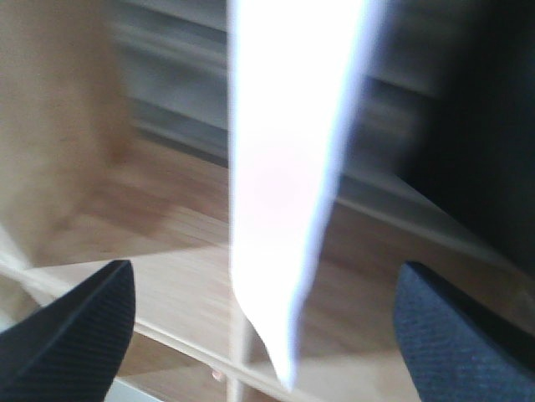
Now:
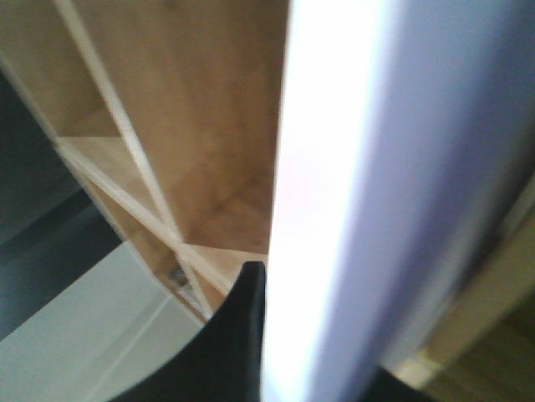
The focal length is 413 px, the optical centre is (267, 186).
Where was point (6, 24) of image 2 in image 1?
out of view
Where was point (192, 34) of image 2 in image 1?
out of view
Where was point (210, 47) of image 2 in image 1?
[13, 67]
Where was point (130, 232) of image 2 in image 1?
out of view
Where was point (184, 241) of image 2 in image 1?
[28, 267]
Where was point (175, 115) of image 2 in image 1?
out of view
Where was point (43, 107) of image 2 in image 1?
out of view
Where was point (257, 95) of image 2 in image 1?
[78, 108]
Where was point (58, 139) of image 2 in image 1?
out of view
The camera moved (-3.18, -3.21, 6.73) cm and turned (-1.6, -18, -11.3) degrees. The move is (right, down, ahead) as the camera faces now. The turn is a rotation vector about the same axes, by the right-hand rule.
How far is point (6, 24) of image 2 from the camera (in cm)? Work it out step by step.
In image 1: out of view, so can't triangulate
Depth ≈ 54.8 cm
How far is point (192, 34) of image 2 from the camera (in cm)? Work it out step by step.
In image 1: out of view, so can't triangulate
Depth ≈ 41.8 cm
